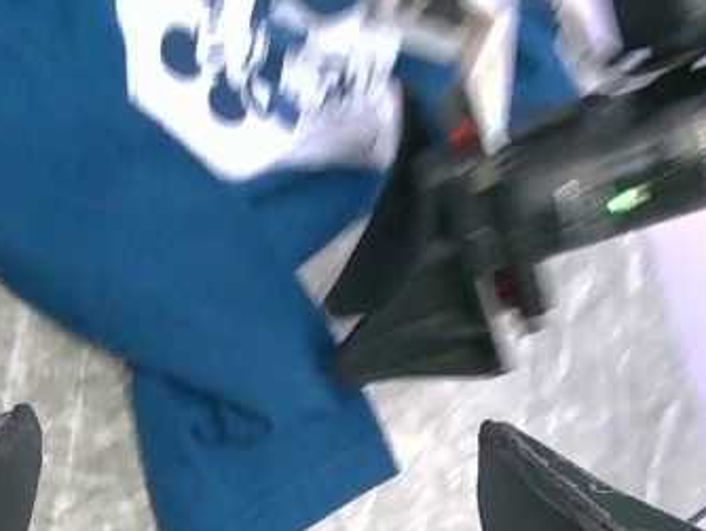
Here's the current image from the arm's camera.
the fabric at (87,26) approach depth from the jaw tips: 25.5 cm
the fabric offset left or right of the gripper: left 8.6 cm
